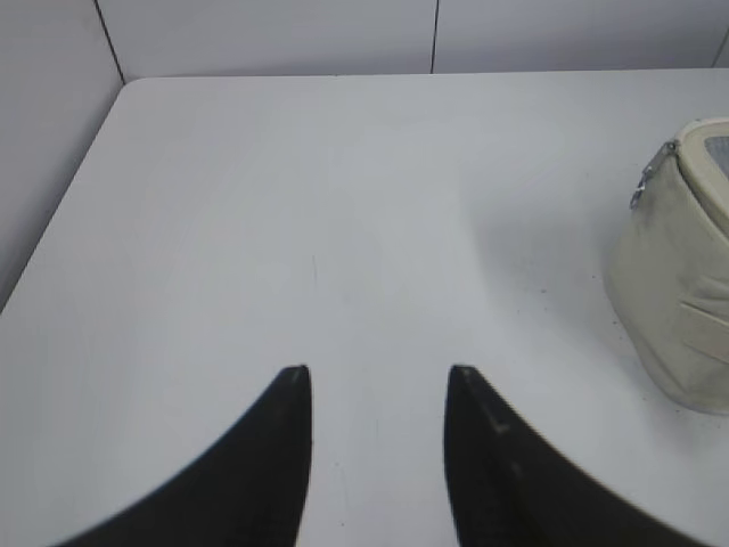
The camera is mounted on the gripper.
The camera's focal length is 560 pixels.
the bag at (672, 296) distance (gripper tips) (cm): 30.7
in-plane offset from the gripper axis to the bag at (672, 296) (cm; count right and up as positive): [19.1, -7.8]
